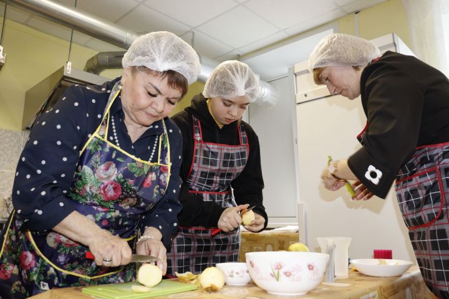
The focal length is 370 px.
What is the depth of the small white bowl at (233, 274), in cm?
99.5
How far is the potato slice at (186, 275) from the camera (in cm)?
108.7
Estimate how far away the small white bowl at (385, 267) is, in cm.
114.8
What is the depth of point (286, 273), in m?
0.829
